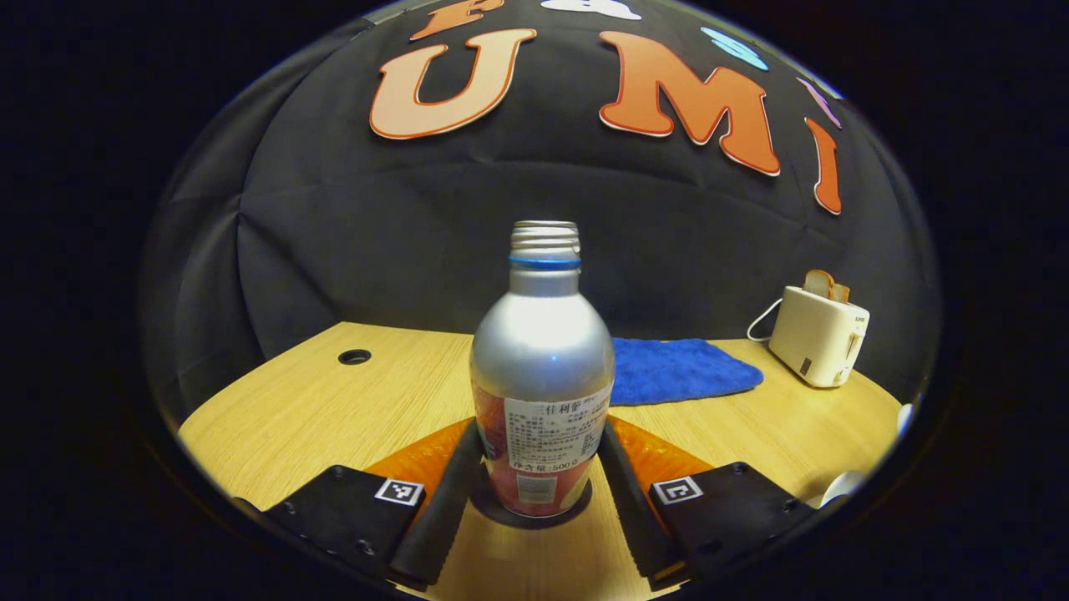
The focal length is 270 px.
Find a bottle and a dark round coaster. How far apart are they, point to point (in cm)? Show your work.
Bottle: at (544, 360), depth ≈ 8.4 cm
Dark round coaster: at (484, 502), depth ≈ 12.8 cm
Gap across the image ≈ 12.9 cm
Depth gap = 12.8 - 8.4 = 4.4 cm
Total distance = √(gap across the image² + depth gap²) = √(12.9² + 4.4²) = 13.6 cm
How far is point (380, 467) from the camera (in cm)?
7.5
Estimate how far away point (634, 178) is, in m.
0.322
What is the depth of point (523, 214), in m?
0.352
